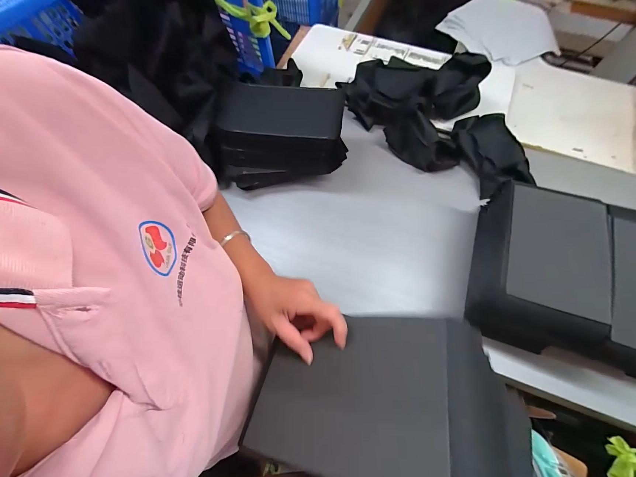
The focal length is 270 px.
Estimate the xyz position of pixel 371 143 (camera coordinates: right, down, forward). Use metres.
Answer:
(0.149, -0.266, 0.758)

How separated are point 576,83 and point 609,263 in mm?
714

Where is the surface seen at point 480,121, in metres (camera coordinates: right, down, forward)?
(0.415, -0.298, 0.691)

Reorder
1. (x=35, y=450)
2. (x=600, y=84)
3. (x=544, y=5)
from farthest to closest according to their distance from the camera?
(x=544, y=5), (x=600, y=84), (x=35, y=450)

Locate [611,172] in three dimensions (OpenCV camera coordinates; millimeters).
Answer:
(754, -168, 695)

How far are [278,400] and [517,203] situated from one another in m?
0.539

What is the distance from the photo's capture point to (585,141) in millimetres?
748

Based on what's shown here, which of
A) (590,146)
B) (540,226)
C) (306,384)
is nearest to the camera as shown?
(306,384)

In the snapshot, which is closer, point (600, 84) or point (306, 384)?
point (306, 384)

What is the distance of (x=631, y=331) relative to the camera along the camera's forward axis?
1.362 feet

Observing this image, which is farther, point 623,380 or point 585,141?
point 585,141

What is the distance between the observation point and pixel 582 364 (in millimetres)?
536

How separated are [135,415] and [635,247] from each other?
2.394 ft

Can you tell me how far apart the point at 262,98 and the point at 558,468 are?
102.2 cm

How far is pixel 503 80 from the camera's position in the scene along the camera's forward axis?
0.808 metres

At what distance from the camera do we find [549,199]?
497 millimetres

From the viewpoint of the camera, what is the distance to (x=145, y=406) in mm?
193

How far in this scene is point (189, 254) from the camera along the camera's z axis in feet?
0.847

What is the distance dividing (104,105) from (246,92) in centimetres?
51.7

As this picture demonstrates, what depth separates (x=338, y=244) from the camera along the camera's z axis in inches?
25.87

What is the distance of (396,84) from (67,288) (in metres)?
0.828

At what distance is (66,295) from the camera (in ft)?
0.461

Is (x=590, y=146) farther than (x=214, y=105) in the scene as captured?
Yes
